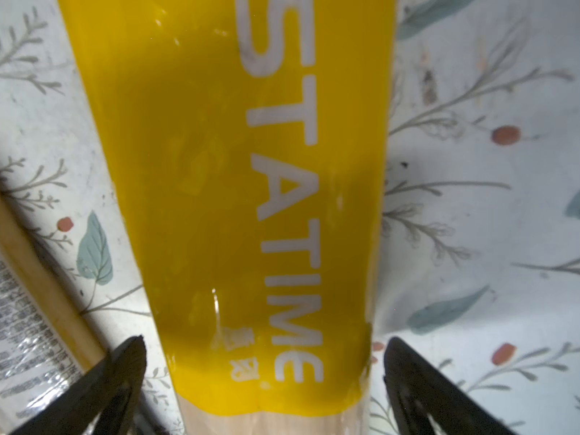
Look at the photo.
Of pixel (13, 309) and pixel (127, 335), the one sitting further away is pixel (127, 335).
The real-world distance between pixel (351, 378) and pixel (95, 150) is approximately 11.8 centimeters.
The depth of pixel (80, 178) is 8.6 centimeters.
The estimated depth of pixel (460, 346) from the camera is 11.1 centimeters.
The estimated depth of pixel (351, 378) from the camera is 8.6 centimeters.
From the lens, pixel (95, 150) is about 8.2 centimeters away.
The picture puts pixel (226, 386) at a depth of 8.2 centimeters.
